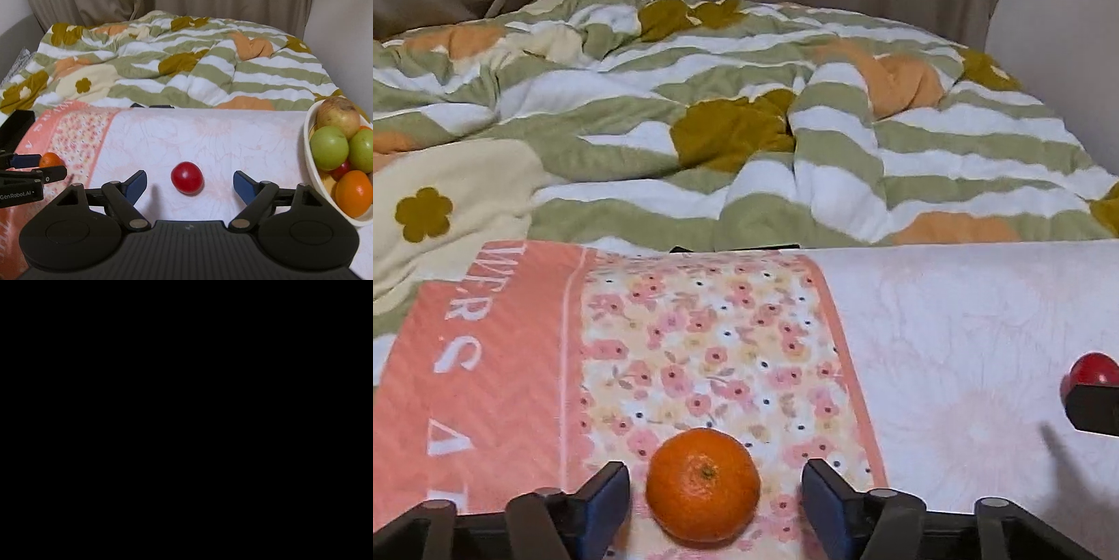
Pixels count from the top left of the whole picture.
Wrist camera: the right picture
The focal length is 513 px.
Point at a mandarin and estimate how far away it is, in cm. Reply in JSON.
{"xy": [702, 487], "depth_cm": 14.5}
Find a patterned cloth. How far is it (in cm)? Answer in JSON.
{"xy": [957, 346], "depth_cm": 21.5}
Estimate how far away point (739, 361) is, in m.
0.202
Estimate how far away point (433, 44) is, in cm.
64.0
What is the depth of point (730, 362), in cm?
20.1
